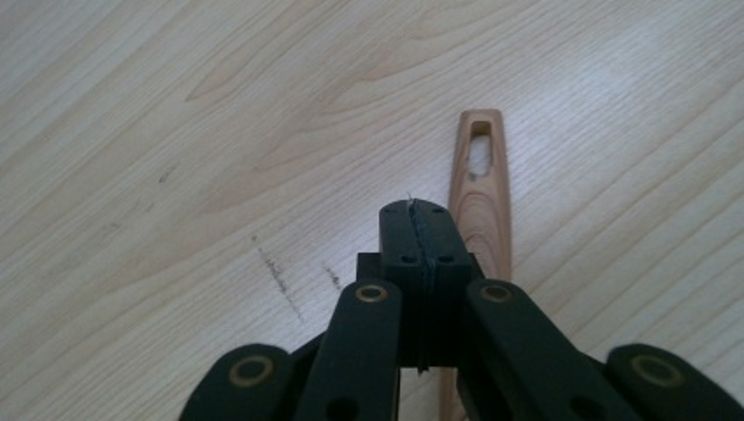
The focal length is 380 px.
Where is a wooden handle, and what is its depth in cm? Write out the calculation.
Position in the image: (479, 192)
Endpoints: (449, 196), (507, 194)
Size in the image = √((507 - 449)² + (196 - 194)²) = 58 px
Real size ≈ 2.2 cm
Distance from the camera = focal length · real size / size in the image = 380 · 2.2 / 58 = 14.4 cm
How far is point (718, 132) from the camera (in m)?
0.138
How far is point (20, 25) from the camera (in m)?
0.222
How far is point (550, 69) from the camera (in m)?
0.155
